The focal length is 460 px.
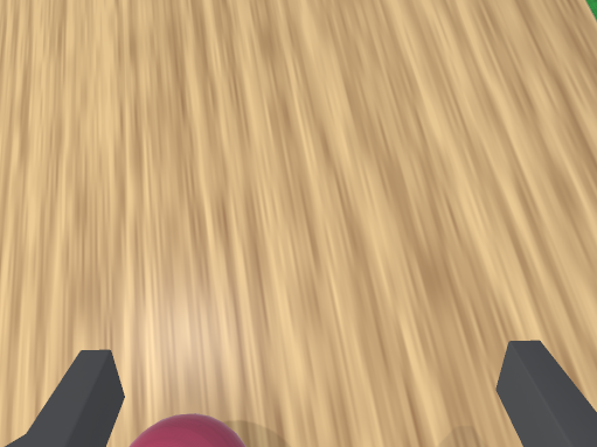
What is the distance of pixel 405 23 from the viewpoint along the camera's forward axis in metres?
0.322

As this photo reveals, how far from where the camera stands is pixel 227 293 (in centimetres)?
28.0

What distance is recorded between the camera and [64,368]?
0.284 metres

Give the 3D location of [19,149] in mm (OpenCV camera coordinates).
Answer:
(-214, -56, 350)

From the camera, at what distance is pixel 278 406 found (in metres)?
0.253

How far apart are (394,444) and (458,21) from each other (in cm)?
26.7

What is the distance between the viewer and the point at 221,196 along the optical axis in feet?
0.996

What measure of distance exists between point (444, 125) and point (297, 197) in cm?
10.2

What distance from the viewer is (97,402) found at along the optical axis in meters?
0.100

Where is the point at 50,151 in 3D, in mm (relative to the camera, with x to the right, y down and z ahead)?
(-186, -54, 344)

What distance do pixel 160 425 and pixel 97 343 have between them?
0.095m

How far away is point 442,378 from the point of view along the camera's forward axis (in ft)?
0.797

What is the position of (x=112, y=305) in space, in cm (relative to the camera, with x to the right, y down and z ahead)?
(-11.8, 5.2, 29.2)

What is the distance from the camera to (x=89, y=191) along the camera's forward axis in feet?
1.065

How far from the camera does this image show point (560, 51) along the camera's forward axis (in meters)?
0.293
